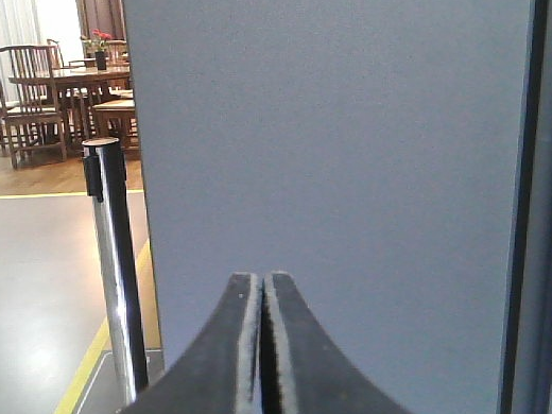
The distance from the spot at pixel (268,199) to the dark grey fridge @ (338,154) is 8.4 cm.
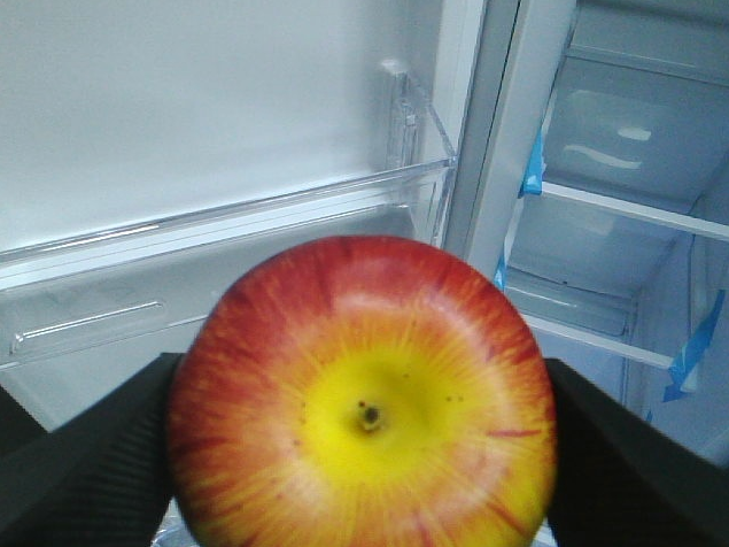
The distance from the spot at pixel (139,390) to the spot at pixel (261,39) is 26.3 cm.
